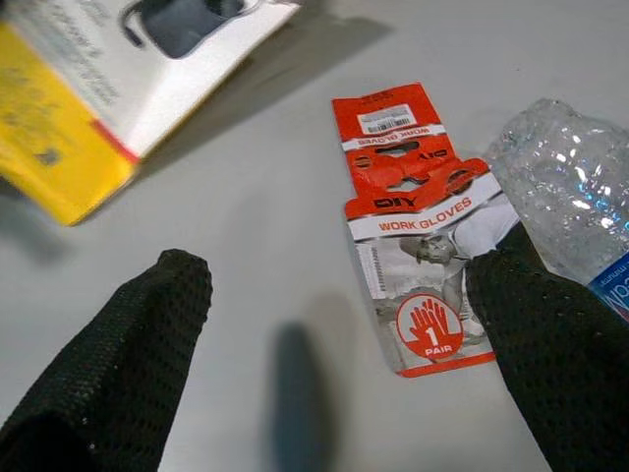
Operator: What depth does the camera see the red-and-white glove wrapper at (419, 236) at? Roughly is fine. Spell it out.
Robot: Sixteen centimetres.
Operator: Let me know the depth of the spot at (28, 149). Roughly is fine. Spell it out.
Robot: Sixteen centimetres.
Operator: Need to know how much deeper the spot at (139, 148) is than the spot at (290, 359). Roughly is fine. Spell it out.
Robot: Four centimetres.
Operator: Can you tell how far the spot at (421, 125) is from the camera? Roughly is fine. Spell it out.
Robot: Twenty centimetres.
